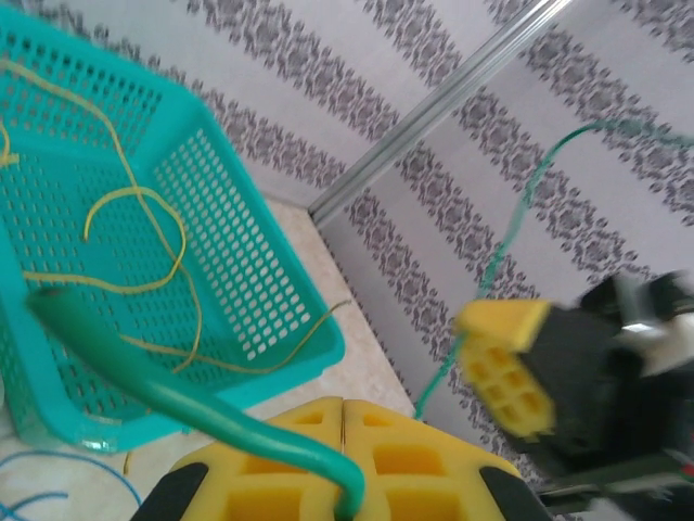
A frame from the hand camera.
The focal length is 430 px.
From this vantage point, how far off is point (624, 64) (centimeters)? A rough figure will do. 61 centimeters
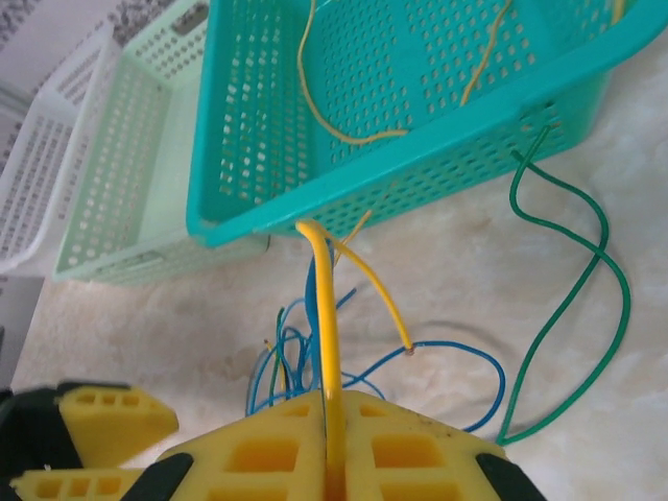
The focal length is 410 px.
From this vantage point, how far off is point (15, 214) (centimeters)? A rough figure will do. 62 centimeters
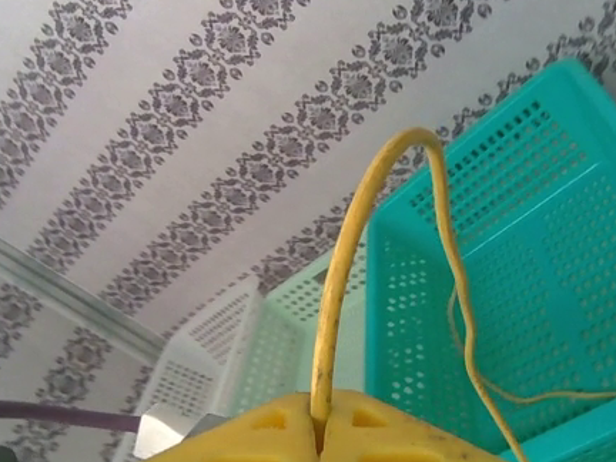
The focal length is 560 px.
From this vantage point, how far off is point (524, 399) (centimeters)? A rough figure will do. 44 centimeters
